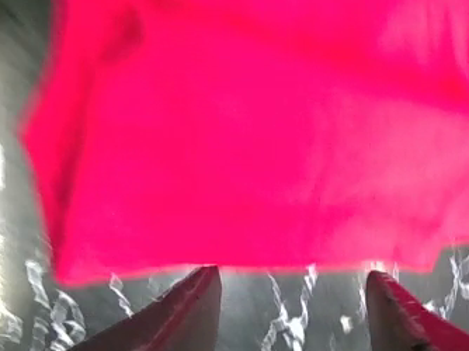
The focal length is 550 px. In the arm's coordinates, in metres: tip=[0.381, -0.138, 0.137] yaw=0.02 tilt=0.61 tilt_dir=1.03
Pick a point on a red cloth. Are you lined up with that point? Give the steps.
Red cloth: pixel (343, 65)
Where the gripper would land if it went straight down: (210, 174)
Gap right in the picture ≈ 0.062 m
Gap up in the picture ≈ 0.046 m
Picture right, in the arm's axes = (cos(yaw), sin(yaw)) = (cos(0.02), sin(0.02)) = (1.000, 0.020)
Picture up, in the arm's axes = (-sin(yaw), cos(yaw)) = (-0.020, 1.000)
Move = gap right × picture right + gap up × picture up = 0.062 × (1.000, 0.020) + 0.046 × (-0.020, 1.000) = (0.061, 0.047) m
Target = tip + move = (0.381, -0.138) + (0.061, 0.047) = (0.442, -0.091) m
Length of the move = √(0.061² + 0.047²) = 0.077 m
Lined up (within 0.02 m)? 0.077 ≥ 0.02, so no
